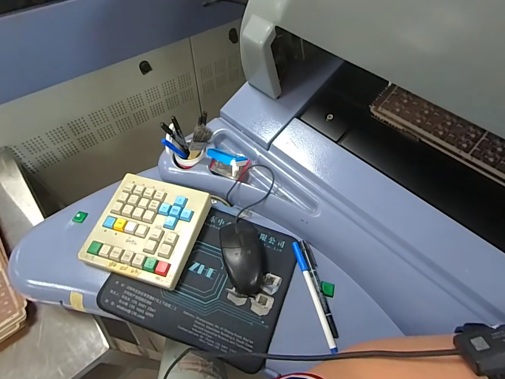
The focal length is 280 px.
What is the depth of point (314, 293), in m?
0.406
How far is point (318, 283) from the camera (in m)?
0.418
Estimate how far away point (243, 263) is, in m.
0.419
